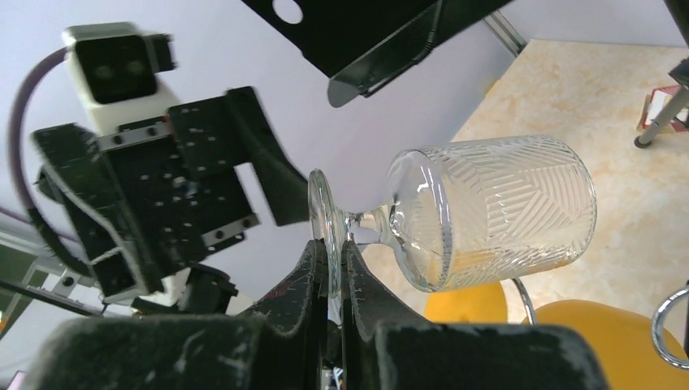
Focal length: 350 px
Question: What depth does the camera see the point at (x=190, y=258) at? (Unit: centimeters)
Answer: Maybe 22.0 centimeters.

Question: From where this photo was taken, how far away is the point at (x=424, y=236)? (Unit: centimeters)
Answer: It's roughly 13.5 centimeters from the lens.

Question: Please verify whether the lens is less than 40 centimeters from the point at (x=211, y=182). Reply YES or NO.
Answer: YES

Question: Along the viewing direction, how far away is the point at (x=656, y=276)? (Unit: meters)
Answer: Around 0.422 meters.

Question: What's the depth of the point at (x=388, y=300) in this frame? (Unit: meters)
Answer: It's roughly 0.084 meters from the lens.

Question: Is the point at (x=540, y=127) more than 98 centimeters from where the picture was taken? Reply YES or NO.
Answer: NO

